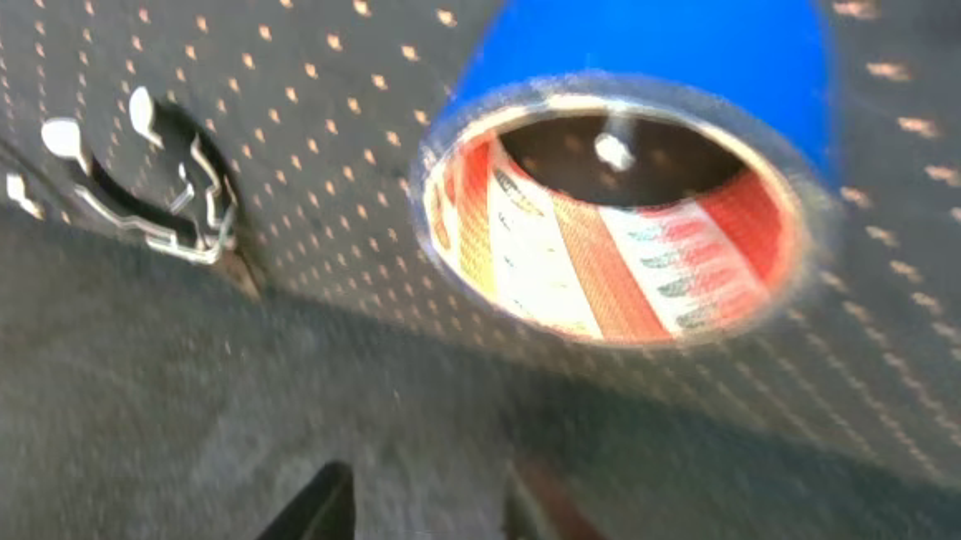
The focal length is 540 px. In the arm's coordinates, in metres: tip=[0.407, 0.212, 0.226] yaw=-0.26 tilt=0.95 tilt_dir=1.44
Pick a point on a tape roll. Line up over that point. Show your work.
Tape roll: at (686, 231)
Where the gripper would land: (497, 531)
Error right in the image: about 0.062 m
Error up in the image: about 0.064 m
Image right, in the arm's axes = (cos(yaw), sin(yaw)) = (cos(-0.26), sin(-0.26)) = (0.966, -0.257)
Image up, in the arm's axes = (-sin(yaw), cos(yaw)) = (0.257, 0.966)
Move = error right * image right + error up * image up = 0.062 * (0.966, -0.257) + 0.064 * (0.257, 0.966) = (0.076, 0.046) m
Goal = tip + move = (0.407, 0.212) + (0.076, 0.046) = (0.483, 0.258) m
Length of the move = sqrt(0.076^2 + 0.046^2) = 0.089 m
Lined up to begin with (within 0.02 m)? 0.089 >= 0.02, so no
